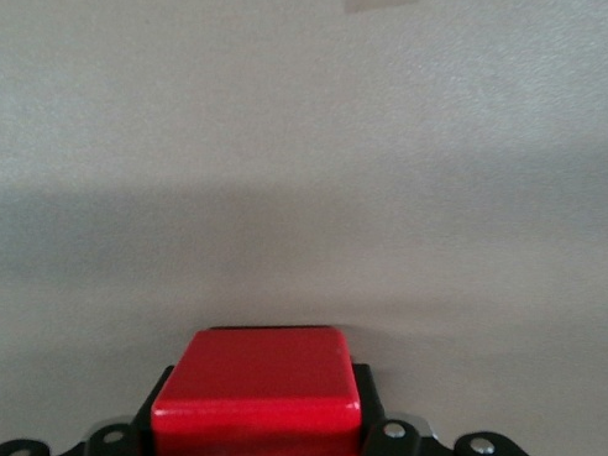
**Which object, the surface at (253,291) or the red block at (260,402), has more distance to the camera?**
the surface at (253,291)

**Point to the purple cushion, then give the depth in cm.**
The camera can't see the purple cushion from here.

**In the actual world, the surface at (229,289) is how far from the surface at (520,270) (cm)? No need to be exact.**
~9 centimeters

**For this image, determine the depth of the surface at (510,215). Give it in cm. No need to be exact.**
~15 centimeters

